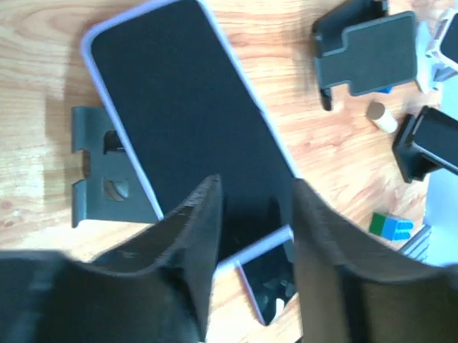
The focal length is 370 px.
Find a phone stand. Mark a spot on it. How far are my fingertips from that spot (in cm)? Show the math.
Where the fingertips would meet: at (256, 183), depth ≈ 14.9 cm
Phone stand: at (363, 37), depth ≈ 33.2 cm
Forward = object depth - fingertip depth = 33.2 - 14.9 = 18.3 cm
Right of the fingertips ≈ 9.4 cm
Down from the fingertips ≈ -10.9 cm
Straight-line distance = sqrt(forward^2 + right^2 + down^2) = sqrt(18.3^2 + 9.4^2 + (-10.9)^2) = 23.3 cm
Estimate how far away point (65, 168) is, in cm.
22.2
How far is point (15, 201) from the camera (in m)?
0.206
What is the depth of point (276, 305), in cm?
40.0
